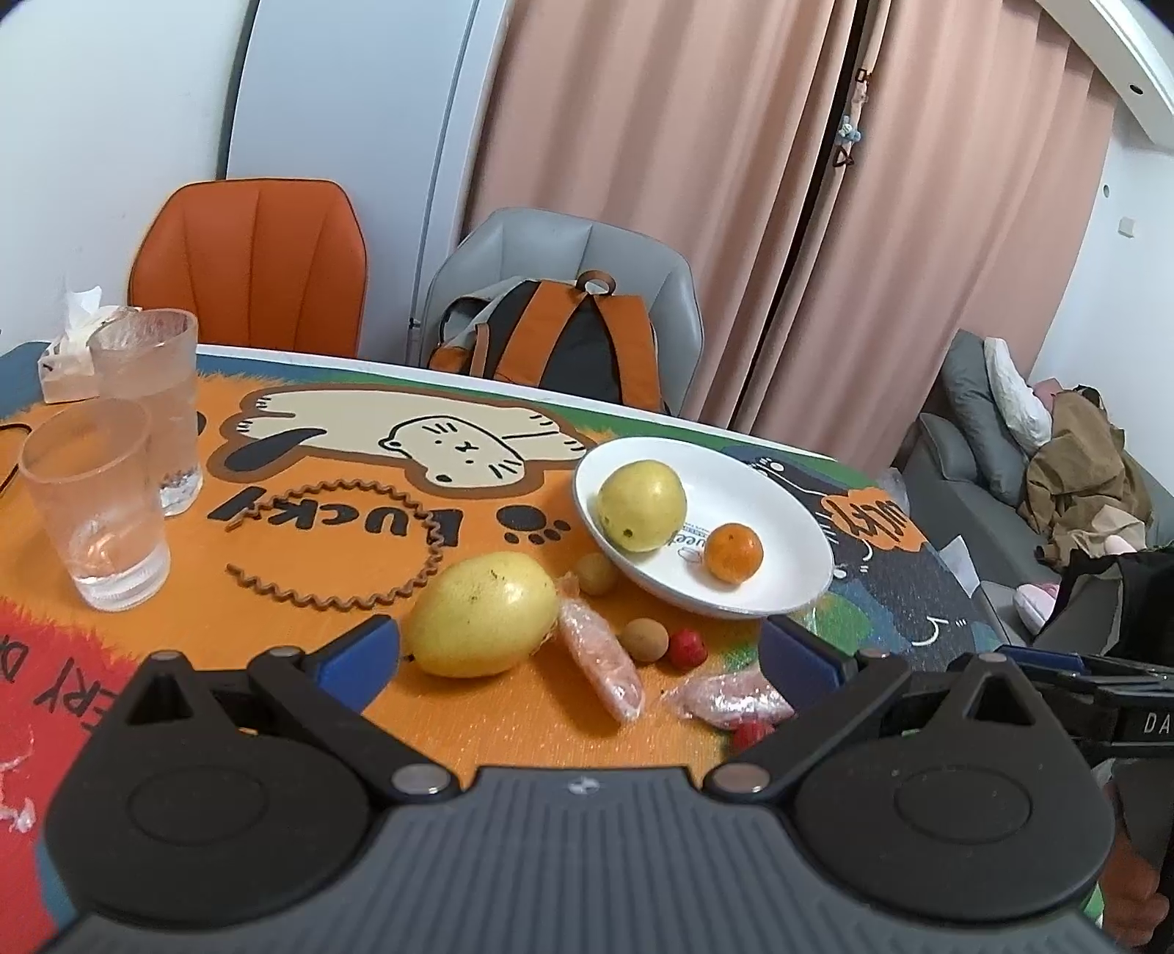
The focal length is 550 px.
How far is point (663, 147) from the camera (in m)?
1.319
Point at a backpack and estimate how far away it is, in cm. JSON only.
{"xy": [552, 336], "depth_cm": 80.8}
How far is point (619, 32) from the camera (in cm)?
111.8
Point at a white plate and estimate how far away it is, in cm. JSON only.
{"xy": [723, 492], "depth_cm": 46.4}
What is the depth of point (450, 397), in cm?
53.2
